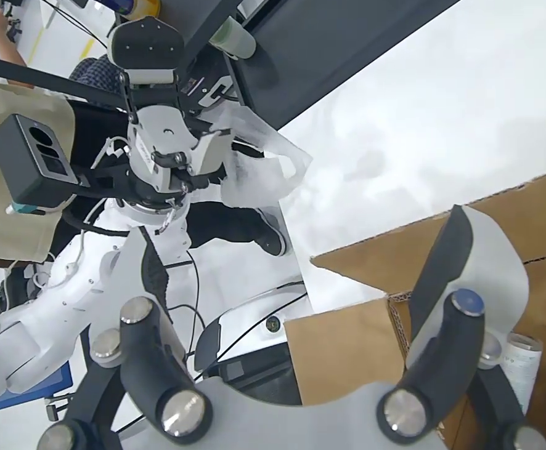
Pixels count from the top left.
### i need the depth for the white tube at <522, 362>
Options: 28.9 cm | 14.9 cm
28.9 cm

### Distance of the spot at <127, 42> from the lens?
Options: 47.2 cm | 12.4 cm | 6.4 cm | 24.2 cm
24.2 cm

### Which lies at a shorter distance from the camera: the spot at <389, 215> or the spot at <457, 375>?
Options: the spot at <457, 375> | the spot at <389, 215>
the spot at <457, 375>

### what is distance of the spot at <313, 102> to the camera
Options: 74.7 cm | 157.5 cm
74.7 cm

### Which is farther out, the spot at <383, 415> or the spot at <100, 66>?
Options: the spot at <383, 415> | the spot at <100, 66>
the spot at <100, 66>

